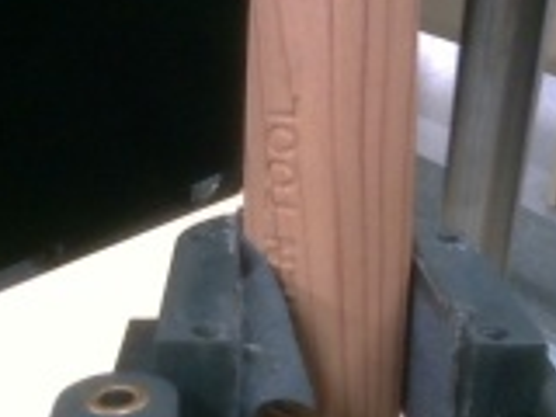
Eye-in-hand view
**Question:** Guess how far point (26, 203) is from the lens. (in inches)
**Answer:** 31.6

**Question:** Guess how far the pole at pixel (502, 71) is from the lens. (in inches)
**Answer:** 6.3

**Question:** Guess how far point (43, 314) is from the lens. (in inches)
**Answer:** 24.5

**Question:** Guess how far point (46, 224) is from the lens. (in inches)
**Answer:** 32.6

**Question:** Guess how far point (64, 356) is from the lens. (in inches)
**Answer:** 22.8

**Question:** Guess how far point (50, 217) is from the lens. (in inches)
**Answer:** 32.6

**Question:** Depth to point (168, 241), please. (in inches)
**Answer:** 27.8

